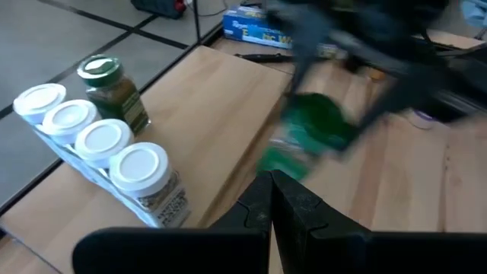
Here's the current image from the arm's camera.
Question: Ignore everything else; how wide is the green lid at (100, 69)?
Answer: 4 centimetres.

